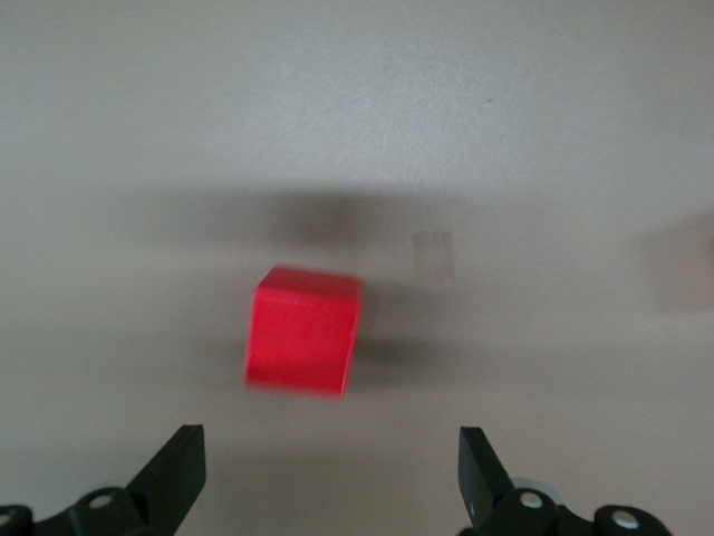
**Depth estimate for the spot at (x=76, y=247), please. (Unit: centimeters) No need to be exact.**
24cm

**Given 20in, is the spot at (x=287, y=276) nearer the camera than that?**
yes

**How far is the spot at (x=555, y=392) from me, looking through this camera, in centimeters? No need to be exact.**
27cm

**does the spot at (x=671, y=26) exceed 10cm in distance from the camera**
yes

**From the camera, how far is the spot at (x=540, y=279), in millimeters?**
254mm

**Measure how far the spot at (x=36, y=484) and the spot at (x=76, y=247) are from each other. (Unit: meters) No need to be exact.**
0.16m

